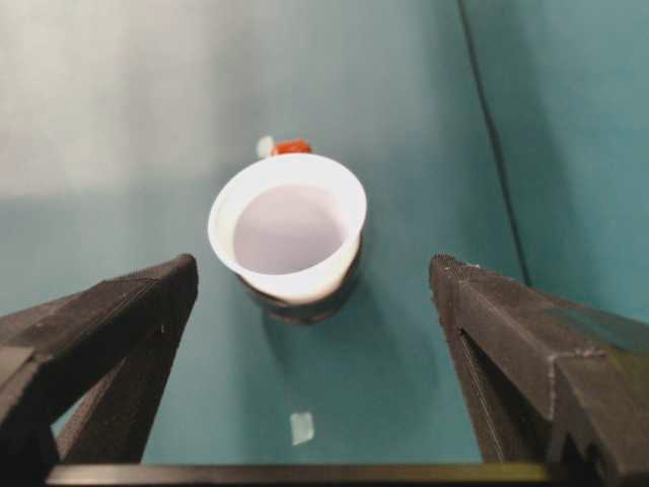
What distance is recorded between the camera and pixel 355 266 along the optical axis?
0.358 m

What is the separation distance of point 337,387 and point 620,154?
0.824 ft

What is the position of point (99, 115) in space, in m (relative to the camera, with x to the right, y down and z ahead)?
(-0.167, -0.111, 0.443)

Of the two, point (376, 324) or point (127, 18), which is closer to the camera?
point (376, 324)

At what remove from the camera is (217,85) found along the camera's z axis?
1.474 feet

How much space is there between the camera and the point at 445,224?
417mm

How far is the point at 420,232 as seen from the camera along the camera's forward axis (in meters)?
0.415

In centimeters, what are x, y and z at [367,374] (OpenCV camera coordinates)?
(1.8, 6.2, 38.6)

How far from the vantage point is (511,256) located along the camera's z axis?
41.0cm

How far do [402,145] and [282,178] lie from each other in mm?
120

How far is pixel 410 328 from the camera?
39.5 cm

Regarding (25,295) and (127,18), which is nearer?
(25,295)

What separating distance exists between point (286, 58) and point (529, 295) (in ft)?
1.322

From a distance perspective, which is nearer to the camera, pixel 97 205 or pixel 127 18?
pixel 97 205

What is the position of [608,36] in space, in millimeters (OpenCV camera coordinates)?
(200, -175, 463)

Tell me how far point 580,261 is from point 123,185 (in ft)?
1.006

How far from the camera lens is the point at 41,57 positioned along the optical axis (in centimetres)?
45.7

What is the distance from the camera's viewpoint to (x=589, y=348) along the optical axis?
7.0cm

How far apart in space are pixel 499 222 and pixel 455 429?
13.7 cm

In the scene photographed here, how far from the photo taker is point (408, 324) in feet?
1.301

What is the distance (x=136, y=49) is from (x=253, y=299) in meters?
0.214
